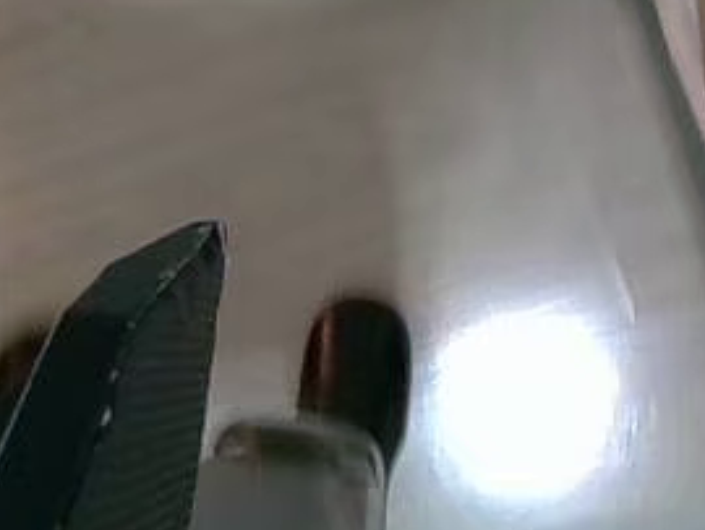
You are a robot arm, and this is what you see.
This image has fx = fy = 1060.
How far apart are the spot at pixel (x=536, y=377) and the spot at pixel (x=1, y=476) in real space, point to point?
Around 587 millimeters
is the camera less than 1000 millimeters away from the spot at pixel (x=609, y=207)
Yep
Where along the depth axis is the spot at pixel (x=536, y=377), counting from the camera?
Around 647 millimeters
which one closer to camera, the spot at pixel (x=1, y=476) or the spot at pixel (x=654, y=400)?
The spot at pixel (x=1, y=476)
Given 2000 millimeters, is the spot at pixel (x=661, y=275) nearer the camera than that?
Yep
